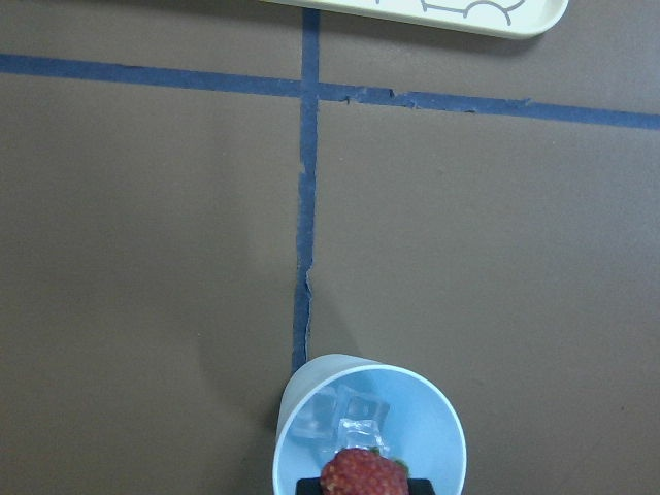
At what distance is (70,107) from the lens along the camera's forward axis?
0.808 feet

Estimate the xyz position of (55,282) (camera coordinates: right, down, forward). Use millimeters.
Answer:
(-139, 16, 242)

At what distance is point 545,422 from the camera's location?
11.38 inches

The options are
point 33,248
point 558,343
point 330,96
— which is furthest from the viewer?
point 558,343

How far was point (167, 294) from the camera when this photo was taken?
252 millimetres

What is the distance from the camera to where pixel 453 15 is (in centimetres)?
28.4

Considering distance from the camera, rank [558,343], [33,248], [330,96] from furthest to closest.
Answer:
[558,343] → [330,96] → [33,248]

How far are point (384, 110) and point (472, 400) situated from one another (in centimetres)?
17.7

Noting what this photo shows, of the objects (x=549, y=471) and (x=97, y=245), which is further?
(x=549, y=471)

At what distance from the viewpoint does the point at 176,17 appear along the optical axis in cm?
25.7

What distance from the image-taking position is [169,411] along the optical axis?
0.822 ft

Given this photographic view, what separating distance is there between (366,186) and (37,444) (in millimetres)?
217

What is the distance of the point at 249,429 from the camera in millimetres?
257

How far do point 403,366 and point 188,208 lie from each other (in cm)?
14.8

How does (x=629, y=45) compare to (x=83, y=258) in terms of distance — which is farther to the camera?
(x=629, y=45)

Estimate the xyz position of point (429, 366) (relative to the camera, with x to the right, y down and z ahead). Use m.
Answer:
(0.057, 0.067, 0.277)

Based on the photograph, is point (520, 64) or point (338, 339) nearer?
point (338, 339)

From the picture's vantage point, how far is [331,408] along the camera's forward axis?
9.97 inches

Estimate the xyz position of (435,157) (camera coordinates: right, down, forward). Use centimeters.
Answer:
(6.2, -5.5, 28.2)

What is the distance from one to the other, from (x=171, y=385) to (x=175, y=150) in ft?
0.407

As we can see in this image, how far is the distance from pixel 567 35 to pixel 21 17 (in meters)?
0.313

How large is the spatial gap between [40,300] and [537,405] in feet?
0.929

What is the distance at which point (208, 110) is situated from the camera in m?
0.259
